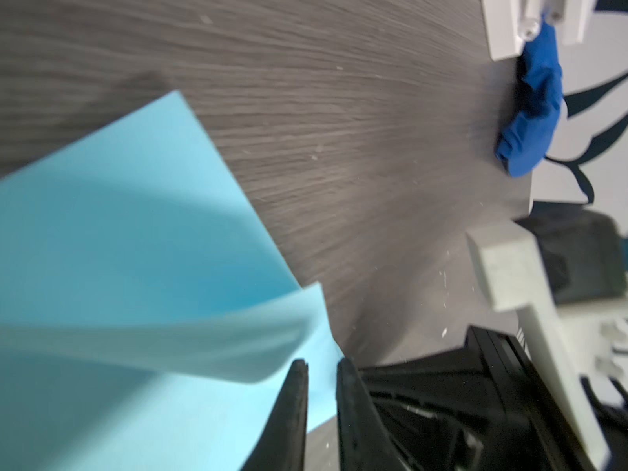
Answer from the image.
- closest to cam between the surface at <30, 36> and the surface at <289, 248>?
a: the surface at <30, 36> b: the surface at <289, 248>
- a: the surface at <30, 36>
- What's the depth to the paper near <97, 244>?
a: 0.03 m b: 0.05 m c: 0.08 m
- c: 0.08 m
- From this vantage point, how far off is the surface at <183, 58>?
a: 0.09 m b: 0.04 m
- a: 0.09 m
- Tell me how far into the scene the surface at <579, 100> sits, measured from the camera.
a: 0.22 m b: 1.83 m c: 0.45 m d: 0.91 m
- c: 0.45 m
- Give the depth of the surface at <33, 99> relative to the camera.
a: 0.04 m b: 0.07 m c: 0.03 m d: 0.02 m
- b: 0.07 m
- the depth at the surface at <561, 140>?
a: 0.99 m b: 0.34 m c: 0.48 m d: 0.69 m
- c: 0.48 m
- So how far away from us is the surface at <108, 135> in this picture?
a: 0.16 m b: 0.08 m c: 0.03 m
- b: 0.08 m
